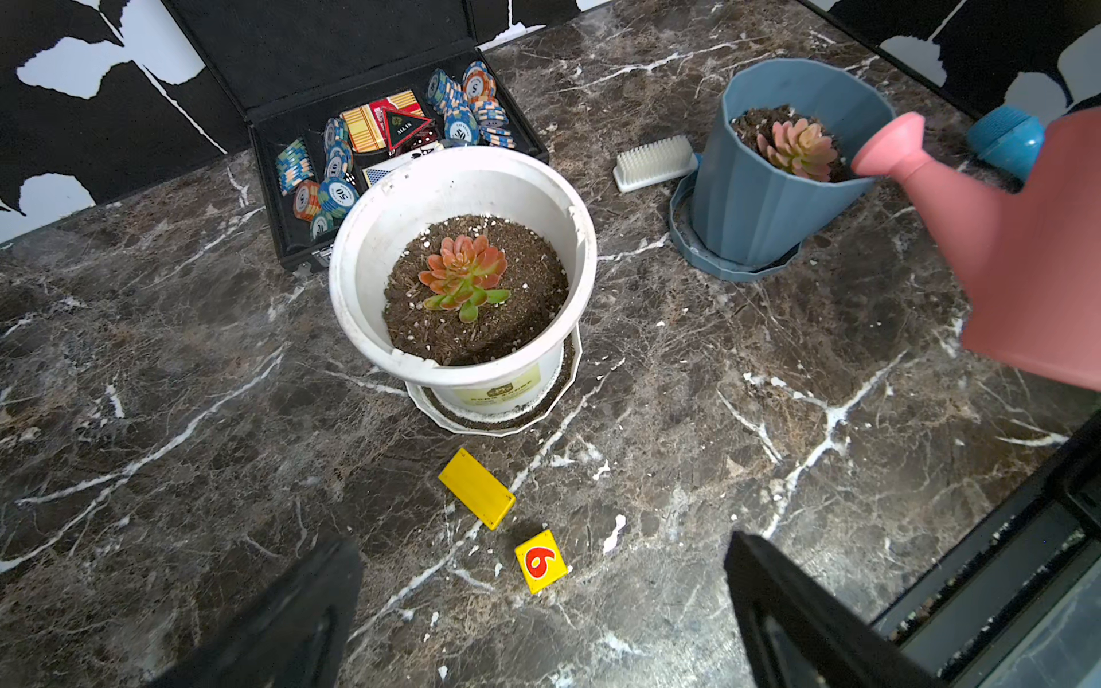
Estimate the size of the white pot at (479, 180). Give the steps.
True size ≈ 16.2 cm
Opposite edges: (404, 380), (530, 156)
Apparent size = √((530 − 404)² + (380 − 156)²) = 257 px
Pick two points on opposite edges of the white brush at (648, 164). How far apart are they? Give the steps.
True size ≈ 8.5 cm
Opposite edges: (614, 174), (692, 152)
Apparent size = √((692 − 614)² + (174 − 152)²) = 81 px
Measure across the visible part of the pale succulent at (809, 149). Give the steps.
True size ≈ 5.3 cm
Opposite edges: (772, 136), (834, 159)
Apparent size = √((834 − 772)² + (159 − 136)²) = 66 px
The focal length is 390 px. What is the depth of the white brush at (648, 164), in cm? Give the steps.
Distance from the camera = focal length × true size / apparent size = 390 × 8.5 / 81 = 40.9 cm
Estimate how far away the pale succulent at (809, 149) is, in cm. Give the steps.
Distance from the camera = focal length × true size / apparent size = 390 × 5.3 / 66 = 31.3 cm
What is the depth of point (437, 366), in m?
0.21
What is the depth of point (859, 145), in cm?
31.6
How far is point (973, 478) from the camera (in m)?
0.31
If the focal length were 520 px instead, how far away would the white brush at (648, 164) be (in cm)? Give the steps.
Distance from the camera = focal length × true size / apparent size = 520 × 8.5 / 81 = 54.6 cm
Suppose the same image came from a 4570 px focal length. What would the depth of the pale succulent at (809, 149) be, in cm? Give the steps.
Distance from the camera = focal length × true size / apparent size = 4570 × 5.3 / 66 = 367.0 cm
